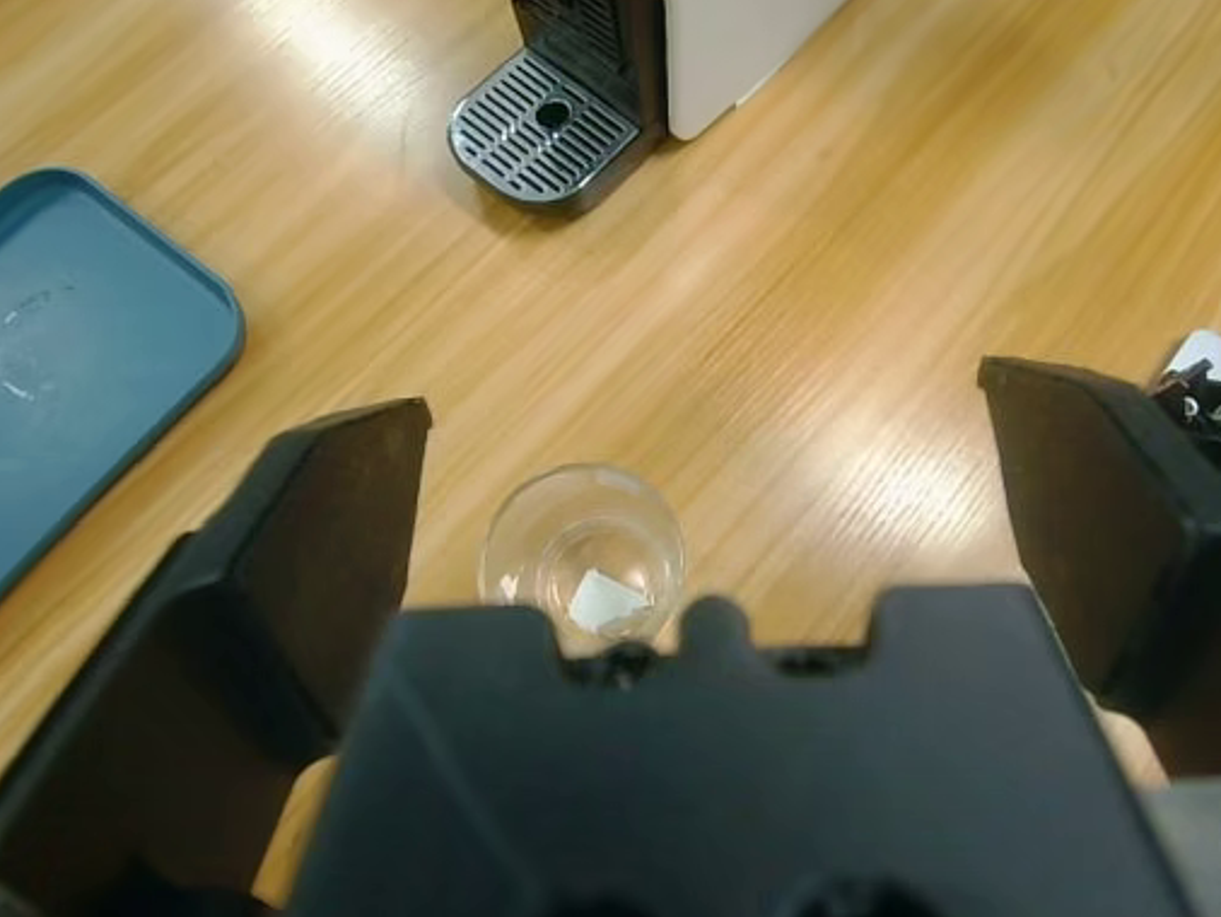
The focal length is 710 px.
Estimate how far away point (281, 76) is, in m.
0.408
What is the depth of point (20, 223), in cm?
37.2
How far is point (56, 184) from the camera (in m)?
0.379
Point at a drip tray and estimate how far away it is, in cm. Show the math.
Location: (536, 136)
Edges: (473, 92), (605, 186)
Apparent size = √((605 − 473)² + (186 − 92)²) = 162 px
Actual size ≈ 8.7 cm
Depth = focal length × actual size / apparent size = 710 × 8.7 / 162 = 38.1 cm
